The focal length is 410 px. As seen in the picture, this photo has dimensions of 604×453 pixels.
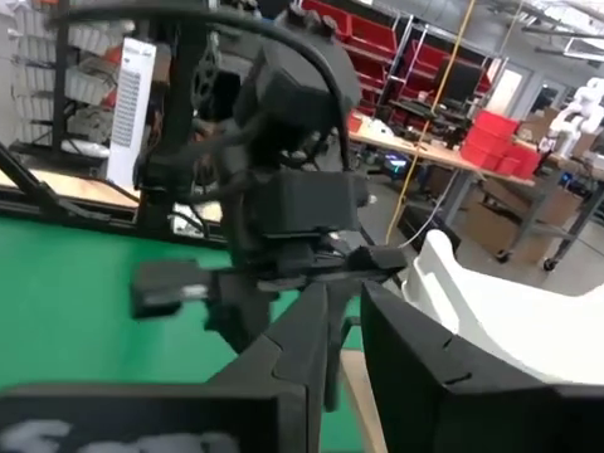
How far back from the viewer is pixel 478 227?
3671mm

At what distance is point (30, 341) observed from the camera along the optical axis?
0.42 meters

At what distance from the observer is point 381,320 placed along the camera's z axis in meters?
0.08

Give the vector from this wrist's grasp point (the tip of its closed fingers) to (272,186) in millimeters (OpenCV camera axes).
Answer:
(-28, -42, 123)

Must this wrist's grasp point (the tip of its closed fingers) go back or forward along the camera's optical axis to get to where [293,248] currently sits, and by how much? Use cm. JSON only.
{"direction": "forward", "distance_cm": 14.8}

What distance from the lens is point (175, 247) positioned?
0.66 meters

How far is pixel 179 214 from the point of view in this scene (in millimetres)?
663

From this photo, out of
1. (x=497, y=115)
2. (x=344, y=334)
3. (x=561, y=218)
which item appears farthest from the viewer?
(x=561, y=218)

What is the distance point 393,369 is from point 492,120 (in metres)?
3.05

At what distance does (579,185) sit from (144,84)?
11.365ft

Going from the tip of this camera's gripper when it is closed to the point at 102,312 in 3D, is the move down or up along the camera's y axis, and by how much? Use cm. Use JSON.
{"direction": "down", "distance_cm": 8.5}

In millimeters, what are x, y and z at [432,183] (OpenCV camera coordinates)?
(1163, -388, 3625)

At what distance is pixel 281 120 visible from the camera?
0.25m

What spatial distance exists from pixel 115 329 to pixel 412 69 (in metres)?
4.46

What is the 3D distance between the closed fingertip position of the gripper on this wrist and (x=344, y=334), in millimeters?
178

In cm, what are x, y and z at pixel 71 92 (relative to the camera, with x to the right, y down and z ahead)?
(-136.5, -79.2, 238.8)

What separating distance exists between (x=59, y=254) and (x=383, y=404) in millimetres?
585

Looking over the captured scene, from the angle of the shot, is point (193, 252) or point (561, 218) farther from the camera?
point (561, 218)

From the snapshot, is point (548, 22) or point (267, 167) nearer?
point (267, 167)

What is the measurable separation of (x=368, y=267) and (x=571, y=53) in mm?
5915

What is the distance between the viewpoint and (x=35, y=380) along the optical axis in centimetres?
38.9

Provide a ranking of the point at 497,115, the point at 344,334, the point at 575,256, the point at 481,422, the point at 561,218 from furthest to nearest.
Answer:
the point at 575,256 > the point at 561,218 > the point at 497,115 > the point at 344,334 > the point at 481,422

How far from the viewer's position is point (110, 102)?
257.9 cm

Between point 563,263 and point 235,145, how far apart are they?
4.51 meters

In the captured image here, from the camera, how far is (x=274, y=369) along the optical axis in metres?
0.06

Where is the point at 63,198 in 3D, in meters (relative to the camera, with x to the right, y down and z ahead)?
(-0.365, -0.043, 0.618)

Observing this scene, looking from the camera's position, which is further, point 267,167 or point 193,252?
point 193,252
